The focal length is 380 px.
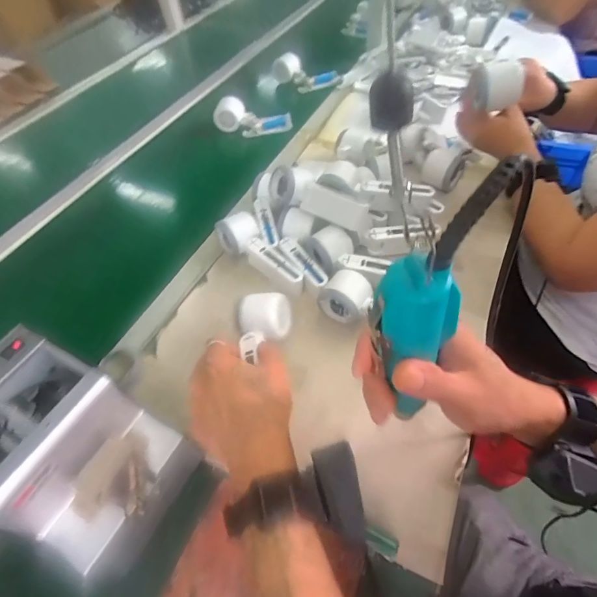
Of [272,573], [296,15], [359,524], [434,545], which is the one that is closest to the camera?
[272,573]

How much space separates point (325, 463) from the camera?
0.295 m

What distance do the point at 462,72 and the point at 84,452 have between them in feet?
3.155

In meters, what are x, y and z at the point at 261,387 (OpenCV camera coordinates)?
(-0.032, 0.077, 0.328)

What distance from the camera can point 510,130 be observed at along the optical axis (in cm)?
54.7

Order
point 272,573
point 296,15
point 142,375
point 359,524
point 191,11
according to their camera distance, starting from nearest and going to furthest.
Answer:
point 272,573 → point 359,524 → point 142,375 → point 191,11 → point 296,15

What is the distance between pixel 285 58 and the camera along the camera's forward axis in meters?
0.919

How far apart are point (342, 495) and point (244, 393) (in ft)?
0.356

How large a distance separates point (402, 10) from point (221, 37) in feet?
1.960

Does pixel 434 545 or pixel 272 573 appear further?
pixel 434 545

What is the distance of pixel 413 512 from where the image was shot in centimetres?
37.5

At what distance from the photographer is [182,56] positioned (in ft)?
4.441

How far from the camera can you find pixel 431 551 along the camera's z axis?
0.355 metres

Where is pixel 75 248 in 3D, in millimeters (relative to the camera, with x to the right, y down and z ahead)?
(-477, -107, 812)

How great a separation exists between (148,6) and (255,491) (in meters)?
1.586

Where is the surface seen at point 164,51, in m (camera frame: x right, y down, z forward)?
(-0.471, -0.869, 1.331)

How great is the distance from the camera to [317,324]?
1.676 feet

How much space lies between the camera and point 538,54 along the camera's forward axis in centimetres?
103.0

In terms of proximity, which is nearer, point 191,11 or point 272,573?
point 272,573

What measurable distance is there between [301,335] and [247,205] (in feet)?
0.770

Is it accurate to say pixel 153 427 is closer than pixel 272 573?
No

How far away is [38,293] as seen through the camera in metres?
0.799

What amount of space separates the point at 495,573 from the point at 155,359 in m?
0.482
